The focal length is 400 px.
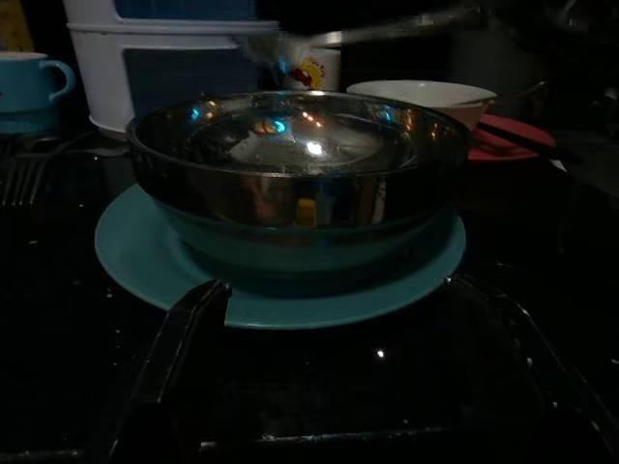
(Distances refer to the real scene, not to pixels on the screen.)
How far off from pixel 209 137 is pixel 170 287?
0.103 m

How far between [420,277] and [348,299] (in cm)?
3.9

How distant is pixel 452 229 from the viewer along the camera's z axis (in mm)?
227

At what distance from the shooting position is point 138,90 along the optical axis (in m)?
0.393

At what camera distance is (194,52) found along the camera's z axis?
38.4 centimetres

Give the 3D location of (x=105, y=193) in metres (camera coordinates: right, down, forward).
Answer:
(-0.165, -0.027, 0.305)

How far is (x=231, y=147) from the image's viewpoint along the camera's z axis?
0.805 ft

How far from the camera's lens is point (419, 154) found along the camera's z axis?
8.87 inches

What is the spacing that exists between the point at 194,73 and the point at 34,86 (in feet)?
0.635

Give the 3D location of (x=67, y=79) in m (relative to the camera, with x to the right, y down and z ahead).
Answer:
(-0.283, -0.169, 0.439)

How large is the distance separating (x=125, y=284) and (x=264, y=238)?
7.2 cm

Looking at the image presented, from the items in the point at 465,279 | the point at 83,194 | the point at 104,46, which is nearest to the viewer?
the point at 465,279

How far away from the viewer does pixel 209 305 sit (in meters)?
0.092

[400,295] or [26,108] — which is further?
[26,108]

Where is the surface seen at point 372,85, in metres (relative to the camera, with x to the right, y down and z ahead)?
(0.072, -0.177, 0.483)

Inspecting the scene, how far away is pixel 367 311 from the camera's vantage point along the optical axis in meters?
0.165

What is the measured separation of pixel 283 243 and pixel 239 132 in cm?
12.6

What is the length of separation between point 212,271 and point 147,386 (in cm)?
14.1

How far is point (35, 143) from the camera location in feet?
1.226

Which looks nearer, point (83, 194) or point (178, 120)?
point (178, 120)

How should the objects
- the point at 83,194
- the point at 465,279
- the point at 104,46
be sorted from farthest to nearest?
1. the point at 104,46
2. the point at 83,194
3. the point at 465,279

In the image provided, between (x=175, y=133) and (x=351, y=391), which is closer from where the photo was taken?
(x=351, y=391)

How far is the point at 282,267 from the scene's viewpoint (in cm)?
16.7
